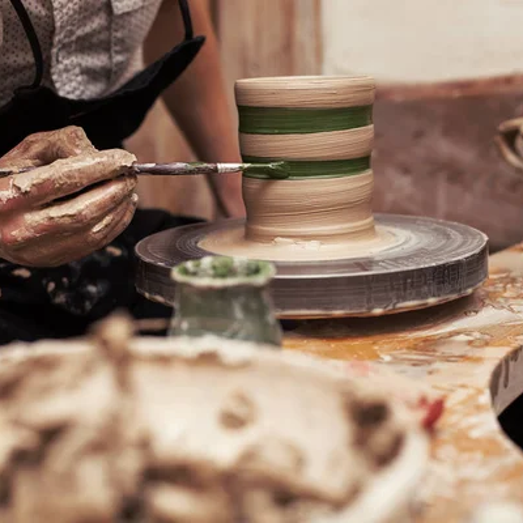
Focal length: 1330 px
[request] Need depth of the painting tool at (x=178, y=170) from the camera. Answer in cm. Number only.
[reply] 88.9
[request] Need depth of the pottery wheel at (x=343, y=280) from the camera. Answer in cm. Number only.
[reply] 83.9
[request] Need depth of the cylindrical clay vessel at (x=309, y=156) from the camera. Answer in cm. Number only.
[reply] 91.5
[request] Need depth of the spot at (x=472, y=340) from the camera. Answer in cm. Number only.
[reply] 84.6
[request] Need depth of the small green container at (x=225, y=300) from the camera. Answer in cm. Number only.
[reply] 69.3
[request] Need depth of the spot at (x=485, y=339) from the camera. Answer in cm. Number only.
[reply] 84.7
